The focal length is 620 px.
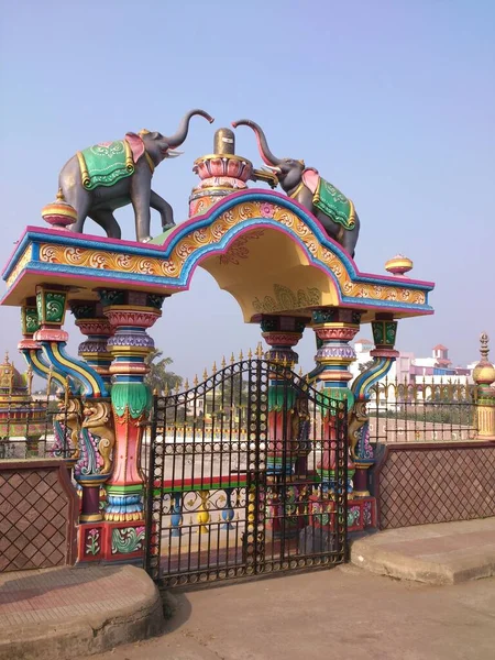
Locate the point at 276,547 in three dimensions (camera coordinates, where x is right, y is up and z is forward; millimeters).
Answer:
(345, -2568, 7305)

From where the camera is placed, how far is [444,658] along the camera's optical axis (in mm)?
4359

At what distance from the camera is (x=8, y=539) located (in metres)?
5.40

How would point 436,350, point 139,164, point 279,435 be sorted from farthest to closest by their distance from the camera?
point 436,350, point 279,435, point 139,164

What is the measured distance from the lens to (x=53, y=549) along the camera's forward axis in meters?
5.60

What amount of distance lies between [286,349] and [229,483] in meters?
2.24

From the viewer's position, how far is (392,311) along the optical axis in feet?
25.2

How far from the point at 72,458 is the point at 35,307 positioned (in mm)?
2125

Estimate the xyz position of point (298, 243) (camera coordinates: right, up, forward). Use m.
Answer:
(0.55, 0.93, 6.67)

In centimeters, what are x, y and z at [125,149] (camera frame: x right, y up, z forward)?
(-126, 188, 643)

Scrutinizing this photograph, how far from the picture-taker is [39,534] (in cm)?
554

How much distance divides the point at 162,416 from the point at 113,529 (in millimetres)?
1175

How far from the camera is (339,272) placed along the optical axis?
7121mm

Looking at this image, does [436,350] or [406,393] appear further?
[436,350]

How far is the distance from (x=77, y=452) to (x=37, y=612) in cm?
176

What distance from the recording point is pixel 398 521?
304 inches

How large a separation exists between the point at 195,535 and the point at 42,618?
4.20 m

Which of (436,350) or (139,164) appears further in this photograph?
(436,350)

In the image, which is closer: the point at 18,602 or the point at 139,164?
the point at 18,602

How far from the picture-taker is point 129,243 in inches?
228

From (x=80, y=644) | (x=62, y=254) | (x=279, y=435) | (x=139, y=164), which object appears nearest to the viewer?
(x=80, y=644)

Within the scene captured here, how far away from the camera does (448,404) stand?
8.37 metres

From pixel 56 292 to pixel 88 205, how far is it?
103 centimetres
